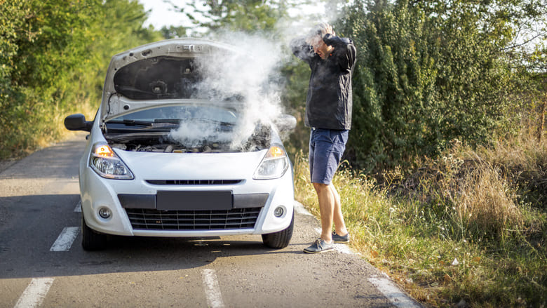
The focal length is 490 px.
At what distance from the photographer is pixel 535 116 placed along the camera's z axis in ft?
26.7

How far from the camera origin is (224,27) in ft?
44.2

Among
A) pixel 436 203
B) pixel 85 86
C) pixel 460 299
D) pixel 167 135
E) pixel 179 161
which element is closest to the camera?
pixel 460 299

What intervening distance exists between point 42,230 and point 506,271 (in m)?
4.54

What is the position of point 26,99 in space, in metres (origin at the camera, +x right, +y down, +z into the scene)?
(-6.30, -1.38, 12.52)

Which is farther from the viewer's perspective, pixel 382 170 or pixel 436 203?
pixel 382 170

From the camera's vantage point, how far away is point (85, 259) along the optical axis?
4234mm

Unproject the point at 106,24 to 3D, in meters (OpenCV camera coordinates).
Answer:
(-8.06, -6.26, 23.67)

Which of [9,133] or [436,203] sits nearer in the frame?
[436,203]

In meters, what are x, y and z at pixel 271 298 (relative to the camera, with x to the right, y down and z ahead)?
(-0.01, 1.02, 3.47)

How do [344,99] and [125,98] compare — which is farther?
[125,98]

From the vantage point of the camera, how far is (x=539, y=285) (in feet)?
11.7

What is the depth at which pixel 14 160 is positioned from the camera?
10055 mm

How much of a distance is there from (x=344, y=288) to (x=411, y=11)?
250 inches

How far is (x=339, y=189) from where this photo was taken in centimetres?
656

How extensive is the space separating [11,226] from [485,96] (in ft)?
23.7

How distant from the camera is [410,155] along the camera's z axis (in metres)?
8.28

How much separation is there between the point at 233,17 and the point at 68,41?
14.5 feet

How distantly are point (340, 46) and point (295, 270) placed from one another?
6.44 ft

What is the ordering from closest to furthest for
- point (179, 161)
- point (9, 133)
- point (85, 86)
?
point (179, 161)
point (9, 133)
point (85, 86)

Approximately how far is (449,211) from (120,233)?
4115mm

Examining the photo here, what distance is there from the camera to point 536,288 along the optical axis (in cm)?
357

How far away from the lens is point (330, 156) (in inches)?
177
